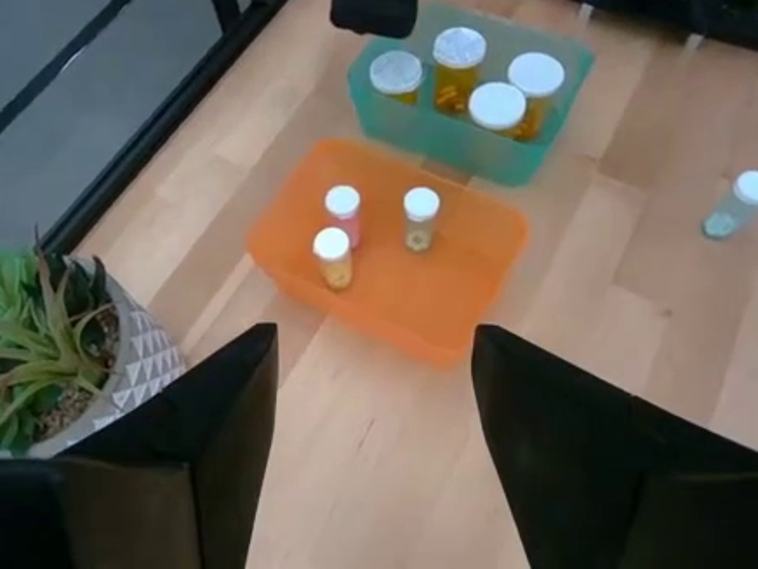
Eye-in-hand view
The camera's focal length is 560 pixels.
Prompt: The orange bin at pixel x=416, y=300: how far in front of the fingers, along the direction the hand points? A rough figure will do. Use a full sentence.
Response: Along where the gripper points, the separation between its tips and the orange bin is 13 inches.

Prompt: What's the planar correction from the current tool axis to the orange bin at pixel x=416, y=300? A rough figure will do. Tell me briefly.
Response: Go 3 inches to the right and 5 inches down.

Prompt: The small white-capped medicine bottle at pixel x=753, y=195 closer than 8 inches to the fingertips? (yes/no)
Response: No

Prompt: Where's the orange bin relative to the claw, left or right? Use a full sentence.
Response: To bring the tool in line with the orange bin, nudge it right.

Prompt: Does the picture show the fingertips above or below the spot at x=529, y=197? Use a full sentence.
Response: In the picture, the fingertips are below the spot at x=529, y=197.

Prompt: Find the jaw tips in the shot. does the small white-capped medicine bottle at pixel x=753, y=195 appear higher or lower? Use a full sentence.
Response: The small white-capped medicine bottle at pixel x=753, y=195 is higher in the shot.

